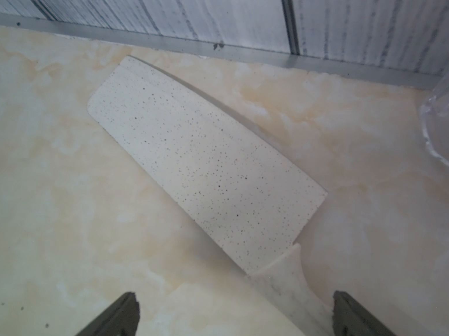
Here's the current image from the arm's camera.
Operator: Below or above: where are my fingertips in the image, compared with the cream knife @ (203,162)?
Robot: Below.
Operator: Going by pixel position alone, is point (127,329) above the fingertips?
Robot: No.
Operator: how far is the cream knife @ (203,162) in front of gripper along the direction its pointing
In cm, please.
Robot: 7 cm.
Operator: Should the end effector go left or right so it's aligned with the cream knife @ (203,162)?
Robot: Left.
